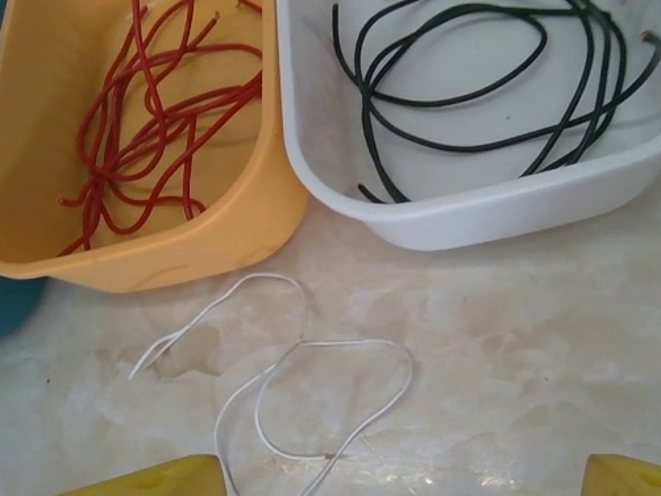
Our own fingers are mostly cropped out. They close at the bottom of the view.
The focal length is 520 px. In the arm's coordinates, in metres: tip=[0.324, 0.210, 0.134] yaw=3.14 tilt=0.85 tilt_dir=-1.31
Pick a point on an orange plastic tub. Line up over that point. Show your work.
Orange plastic tub: pixel (67, 17)
Where the gripper would land: (491, 480)
Offset right in the image ≈ -0.237 m
Offset up in the image ≈ 0.270 m
Image right, in the arm's axes = (cos(yaw), sin(yaw)) = (cos(3.14), sin(3.14)) = (-1.000, 0.002)
Image up, in the arm's axes = (-sin(yaw), cos(yaw)) = (-0.002, -1.000)
Move = offset right * image right + offset up * image up = -0.237 * (-1.000, 0.002) + 0.270 * (-0.002, -1.000) = (0.236, -0.270) m
New position = tip + move = (0.324, 0.210) + (0.236, -0.270) = (0.560, -0.060) m
Length of the move = sqrt(0.236^2 + (-0.270)^2) = 0.359 m
Lined up before the move (within 0.02 m)? 0.359 >= 0.02, so no
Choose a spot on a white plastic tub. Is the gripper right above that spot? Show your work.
White plastic tub: pixel (472, 200)
Where the gripper would land: (491, 480)
Offset right in the image ≈ 0.008 m (as if seen from straight overhead; perspective puts the point's pixel left of the landing spot)
Offset up in the image ≈ 0.088 m
Image right, in the arm's axes = (cos(yaw), sin(yaw)) = (cos(3.14), sin(3.14)) = (-1.000, 0.002)
Image up, in the arm's axes = (-sin(yaw), cos(yaw)) = (-0.002, -1.000)
Move = offset right * image right + offset up * image up = 0.008 * (-1.000, 0.002) + 0.088 * (-0.002, -1.000) = (-0.008, -0.088) m
New position = tip + move = (0.324, 0.210) + (-0.008, -0.088) = (0.316, 0.122) m
Length of the move = sqrt((-0.008)^2 + (-0.088)^2) = 0.088 m
Lined up (within 0.02 m)? 0.088 >= 0.02, so no
